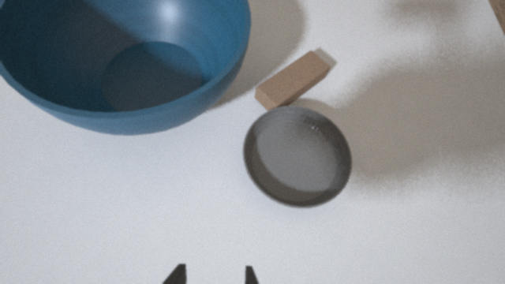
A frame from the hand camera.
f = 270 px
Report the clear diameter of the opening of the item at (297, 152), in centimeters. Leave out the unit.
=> 8.0
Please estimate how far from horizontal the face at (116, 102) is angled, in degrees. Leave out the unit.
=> 1
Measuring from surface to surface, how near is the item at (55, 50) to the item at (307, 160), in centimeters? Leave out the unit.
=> 3.2
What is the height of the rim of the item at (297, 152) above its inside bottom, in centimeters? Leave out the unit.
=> 1.3
